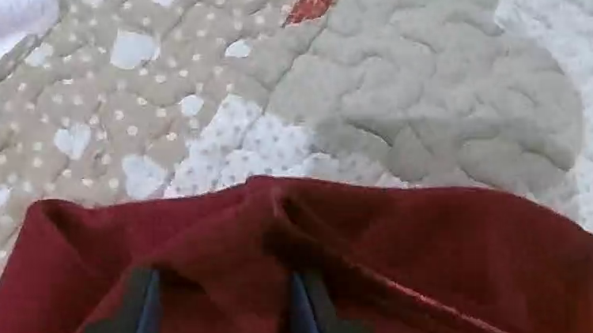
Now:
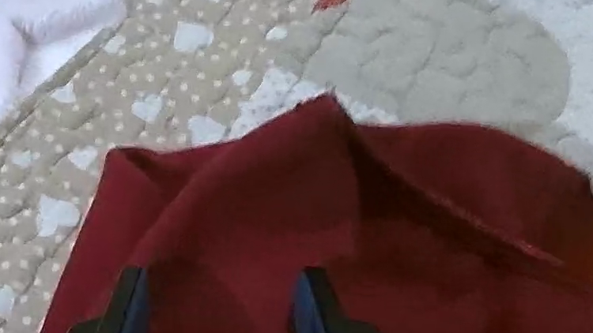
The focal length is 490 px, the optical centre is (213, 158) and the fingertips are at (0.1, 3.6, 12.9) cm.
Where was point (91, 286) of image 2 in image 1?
out of view
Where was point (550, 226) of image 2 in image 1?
[560, 304]
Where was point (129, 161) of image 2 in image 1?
[47, 218]
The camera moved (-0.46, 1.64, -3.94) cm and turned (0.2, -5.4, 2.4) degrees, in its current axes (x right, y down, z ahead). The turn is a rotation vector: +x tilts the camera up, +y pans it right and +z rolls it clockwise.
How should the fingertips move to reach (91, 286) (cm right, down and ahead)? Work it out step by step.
Same point in image 1: out of view, so can't triangulate
Estimated depth ≈ 15.0 cm
Right of the camera ≈ -3.9 cm
Down from the camera ≈ 4.1 cm
Offset = (right, down, depth) - fingertips = (-3.9, 4.1, 15.0) - (0.1, 3.6, 12.9) = (-4.0, 0.5, 2.1) cm
Between the fingers? no
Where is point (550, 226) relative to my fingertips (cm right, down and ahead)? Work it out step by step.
Same point in image 1: (560, 304)
Lens distortion: too large to triangulate
Estimated depth ≈ 13.3 cm
Right of the camera ≈ 11.2 cm
Down from the camera ≈ 2.2 cm
Offset = (right, down, depth) - fingertips = (11.2, 2.2, 13.3) - (0.1, 3.6, 12.9) = (11.1, -1.4, 0.4) cm
Between the fingers? no
